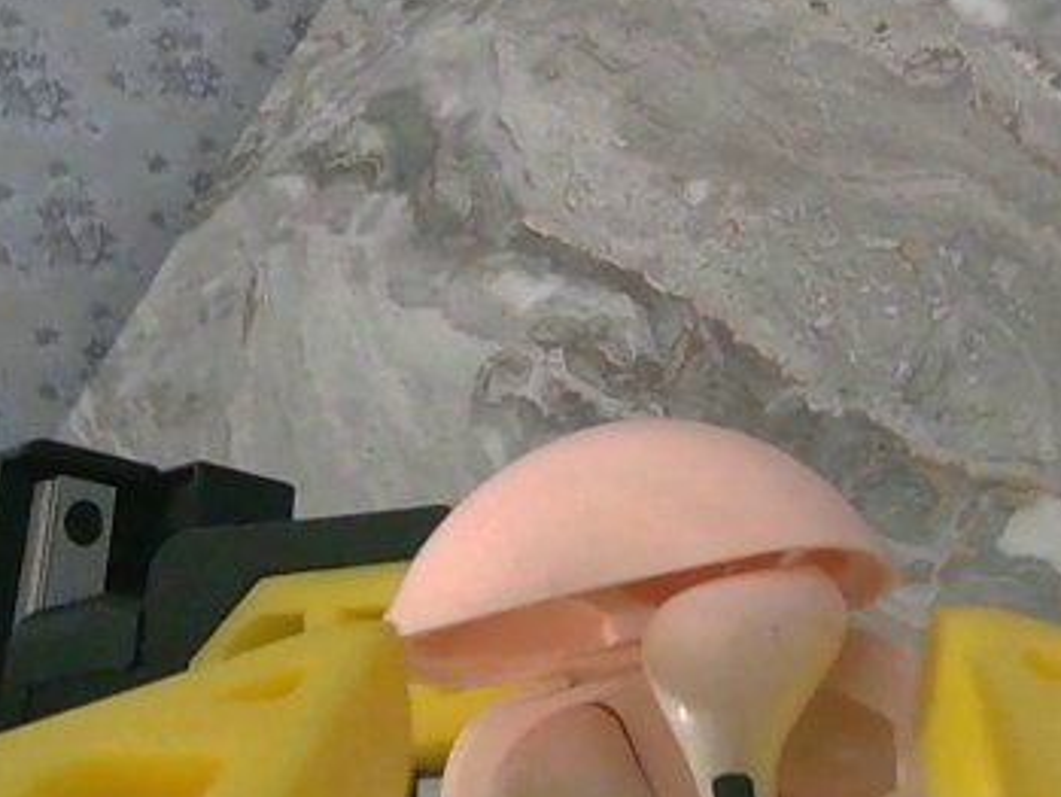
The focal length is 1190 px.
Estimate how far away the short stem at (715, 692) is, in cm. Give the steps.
Real span ≈ 1.3 cm
Edges: (645, 668), (798, 721)
Span in the image = √((798 - 645)² + (721 - 668)²) = 162 px
Depth = focal length · real span / span in the image = 1190 · 1.3 / 162 = 9.5 cm
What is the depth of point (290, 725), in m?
0.073
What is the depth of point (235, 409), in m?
0.538
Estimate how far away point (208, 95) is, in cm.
71.6
